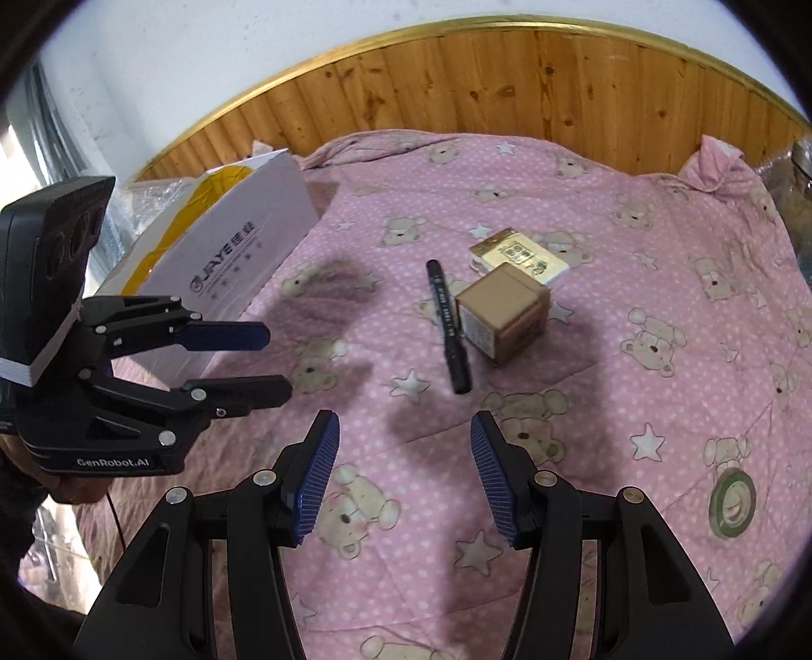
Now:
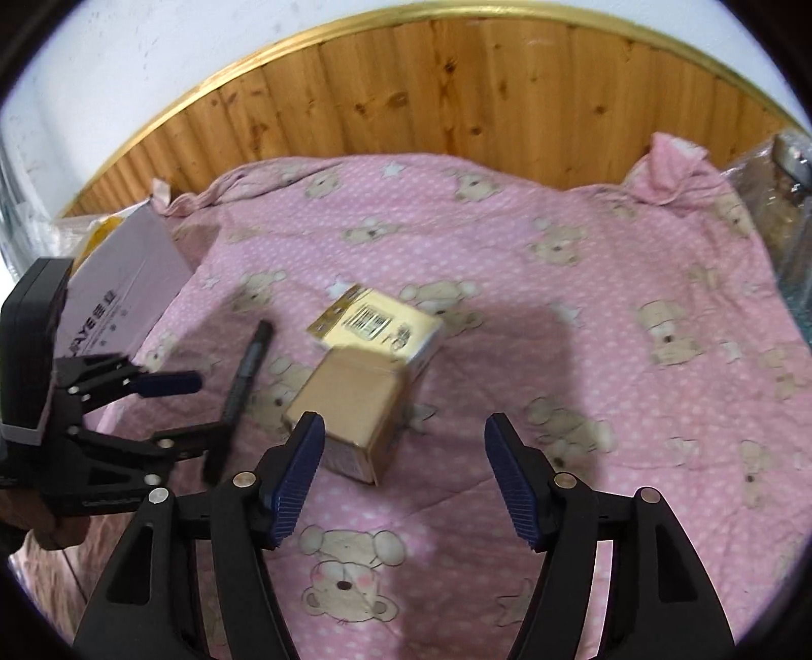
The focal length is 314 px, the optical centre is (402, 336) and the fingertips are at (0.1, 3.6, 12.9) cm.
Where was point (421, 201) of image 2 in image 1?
[529, 174]
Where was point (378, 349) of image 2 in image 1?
[524, 271]
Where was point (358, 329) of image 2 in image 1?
[509, 255]
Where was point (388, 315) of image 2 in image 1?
[531, 251]
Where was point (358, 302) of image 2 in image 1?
[510, 238]
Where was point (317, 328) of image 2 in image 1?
[478, 249]
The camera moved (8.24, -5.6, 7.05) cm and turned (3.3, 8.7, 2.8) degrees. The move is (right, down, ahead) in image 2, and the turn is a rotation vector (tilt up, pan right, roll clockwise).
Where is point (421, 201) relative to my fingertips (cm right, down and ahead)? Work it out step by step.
Match in image 1: (529, 174)
Lens distortion: too large to triangulate
Depth by eye: about 30.6 cm
Right of the camera: about 2.0 cm
Down from the camera: about -14.1 cm
From the fingertips = (right, down, depth) - fingertips = (2.0, -14.1, 30.6) - (0.1, 3.6, 12.9) = (1.9, -17.7, 17.7) cm
If I closed now, would that point be between the fingertips? no
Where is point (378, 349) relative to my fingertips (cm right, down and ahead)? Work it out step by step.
Match in image 1: (524, 271)
Lens distortion: too large to triangulate
Depth by eye: about 18.3 cm
Right of the camera = (x - centre x) * depth / focal length = (378 - 402) * 18.3 / 314 = -1.4 cm
Down from the camera = (y - centre y) * depth / focal length = (349 - 336) * 18.3 / 314 = 0.8 cm
From the fingertips = (right, down, depth) - fingertips = (-1.4, 0.8, 18.3) - (0.1, 3.6, 12.9) = (-1.5, -2.8, 5.4) cm
If I closed now, would that point be between the fingertips? no
